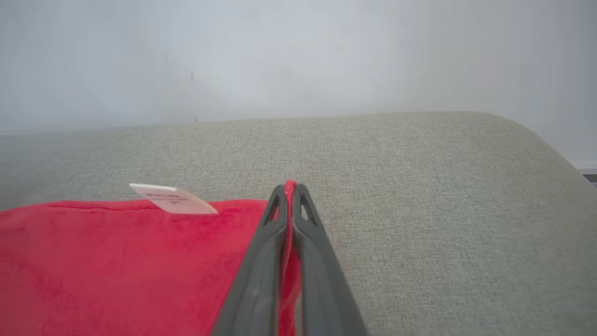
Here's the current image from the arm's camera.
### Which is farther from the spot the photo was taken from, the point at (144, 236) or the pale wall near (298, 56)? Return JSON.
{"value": "pale wall near (298, 56)"}

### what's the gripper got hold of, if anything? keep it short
the edge of a red cloth

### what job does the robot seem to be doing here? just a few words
handling or folding cloth

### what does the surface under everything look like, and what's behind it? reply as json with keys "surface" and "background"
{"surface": "grey, fabric-like texture with a rounded corner", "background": "plain pale wall"}

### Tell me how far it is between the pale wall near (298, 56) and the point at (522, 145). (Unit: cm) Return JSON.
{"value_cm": 33.1}

